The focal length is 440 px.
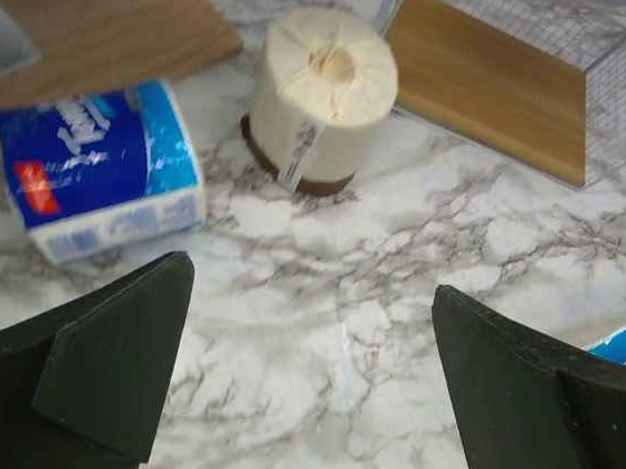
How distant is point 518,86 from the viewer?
0.54m

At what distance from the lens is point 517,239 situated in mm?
467

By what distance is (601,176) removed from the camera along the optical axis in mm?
538

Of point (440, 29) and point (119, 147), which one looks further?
point (440, 29)

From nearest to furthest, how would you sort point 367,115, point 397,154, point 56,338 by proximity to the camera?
point 56,338 → point 367,115 → point 397,154

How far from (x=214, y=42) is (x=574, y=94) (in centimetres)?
45.6

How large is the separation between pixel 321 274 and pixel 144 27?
11.49 inches

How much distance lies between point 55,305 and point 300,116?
231 mm

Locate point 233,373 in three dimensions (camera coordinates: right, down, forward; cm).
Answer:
(-6.3, 11.0, 34.4)

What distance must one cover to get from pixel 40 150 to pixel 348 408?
0.946 ft

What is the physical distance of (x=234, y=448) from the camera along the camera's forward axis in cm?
32.5

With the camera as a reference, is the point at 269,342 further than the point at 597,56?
No

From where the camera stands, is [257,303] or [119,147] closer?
[119,147]

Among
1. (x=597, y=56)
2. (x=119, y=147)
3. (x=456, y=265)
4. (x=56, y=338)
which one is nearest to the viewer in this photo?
(x=56, y=338)

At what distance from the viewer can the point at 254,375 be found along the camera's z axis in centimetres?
34.7

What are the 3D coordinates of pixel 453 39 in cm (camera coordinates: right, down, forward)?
(17.3, -24.0, 53.7)

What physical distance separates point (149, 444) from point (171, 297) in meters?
0.04

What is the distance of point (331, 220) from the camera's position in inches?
16.37

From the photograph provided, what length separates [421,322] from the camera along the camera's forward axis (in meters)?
0.40

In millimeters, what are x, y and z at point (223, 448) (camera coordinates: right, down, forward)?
(-67, 159, 323)

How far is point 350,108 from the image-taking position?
0.32m

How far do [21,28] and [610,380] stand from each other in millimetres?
487

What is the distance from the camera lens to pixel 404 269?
0.42m
